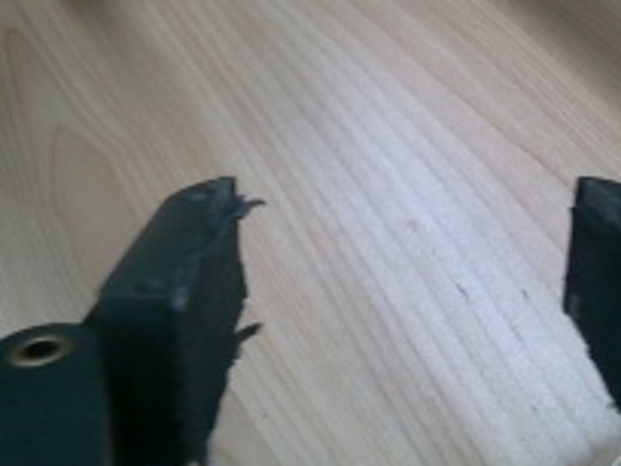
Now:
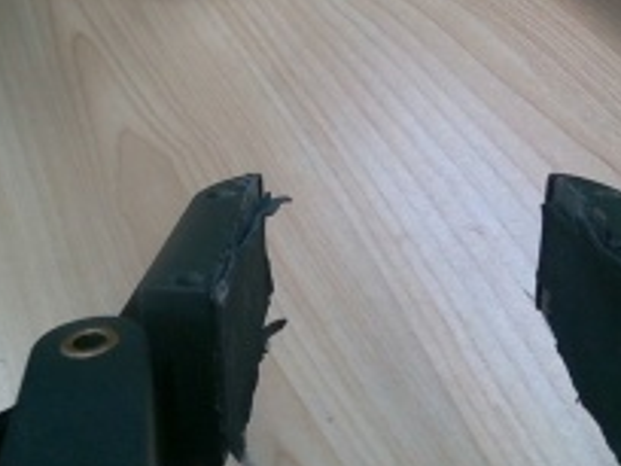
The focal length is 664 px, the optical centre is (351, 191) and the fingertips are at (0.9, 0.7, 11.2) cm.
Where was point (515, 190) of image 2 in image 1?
[449, 186]
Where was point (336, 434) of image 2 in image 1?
[271, 429]
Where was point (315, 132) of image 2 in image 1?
[252, 129]
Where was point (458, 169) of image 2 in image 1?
[393, 165]
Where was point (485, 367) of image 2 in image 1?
[418, 360]
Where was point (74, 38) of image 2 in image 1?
[7, 32]
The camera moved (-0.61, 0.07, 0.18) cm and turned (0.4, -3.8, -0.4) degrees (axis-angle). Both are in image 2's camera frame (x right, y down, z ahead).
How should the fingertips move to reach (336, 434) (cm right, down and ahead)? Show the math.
Match in image 1: (271, 429)
Lens distortion: small
With the camera's turn undone = (271, 429) rotated by (-0.4, 3.8, 0.4) degrees = (314, 432)
Parallax in x = 314 - 336 = -22 px
Pixels from centre = 314 - 351 = -37 px
Depth = (focal length · move right - pixels from centre · move ahead) / parallax = (664 · (-0.61) - (-37) · 0.18) / (-22) = (-405.04 - (-6.66)) / (-22) = -398.38 / (-22) = 18.1 cm
Right of the camera = (x - centre x) · depth / focal length = (336 - 351) · 18.1 / 664 = -0.4 cm
Down from the camera = (y - centre y) · depth / focal length = (434 - 191) · 18.1 / 664 = 6.6 cm
From the fingertips = (right, down, depth) - fingertips = (-0.4, 6.6, 18.1) - (0.9, 0.7, 11.2) = (-1.3, 5.9, 6.9) cm
If I closed now, would that point be between the fingertips? no
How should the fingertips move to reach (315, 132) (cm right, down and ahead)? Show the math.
Match in image 1: (252, 129)
Lens distortion: small
With the camera's turn undone = (252, 129) rotated by (-0.4, 3.8, 0.4) degrees = (297, 134)
Parallax in x = 297 - 315 = -18 px
Pixels from centre = 297 - 351 = -54 px
Depth = (focal length · move right - pixels from centre · move ahead) / parallax = (664 · (-0.61) - (-54) · 0.18) / (-18) = (-405.04 - (-9.72)) / (-18) = -395.32 / (-18) = 22.0 cm
Right of the camera = (x - centre x) · depth / focal length = (315 - 351) · 22.0 / 664 = -1.2 cm
Down from the camera = (y - centre y) · depth / focal length = (132 - 191) · 22.0 / 664 = -2.0 cm
From the fingertips = (right, down, depth) - fingertips = (-1.2, -2.0, 22.0) - (0.9, 0.7, 11.2) = (-2.1, -2.7, 10.8) cm
If I closed now, would that point be between the fingertips? no
